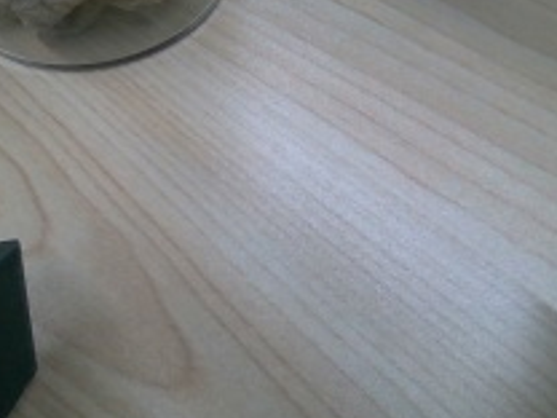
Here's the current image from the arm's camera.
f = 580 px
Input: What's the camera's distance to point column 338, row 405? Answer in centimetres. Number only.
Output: 8.6
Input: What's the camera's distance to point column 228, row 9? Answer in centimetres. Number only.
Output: 12.4
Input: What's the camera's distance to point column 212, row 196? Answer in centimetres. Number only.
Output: 10.2
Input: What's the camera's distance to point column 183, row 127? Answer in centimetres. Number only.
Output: 10.9
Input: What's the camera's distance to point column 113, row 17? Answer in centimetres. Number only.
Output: 10.9
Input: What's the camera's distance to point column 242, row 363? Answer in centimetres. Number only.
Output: 8.8
